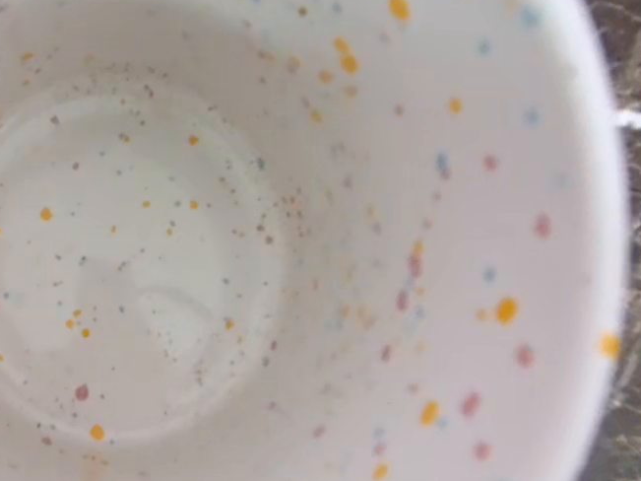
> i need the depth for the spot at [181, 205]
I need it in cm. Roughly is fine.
14 centimetres
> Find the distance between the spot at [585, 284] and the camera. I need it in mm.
68 millimetres
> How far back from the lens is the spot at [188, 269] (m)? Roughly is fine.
0.14 metres
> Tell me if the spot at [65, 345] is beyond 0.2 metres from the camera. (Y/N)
N
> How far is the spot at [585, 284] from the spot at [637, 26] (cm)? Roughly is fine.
16 centimetres
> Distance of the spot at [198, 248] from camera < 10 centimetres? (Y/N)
N
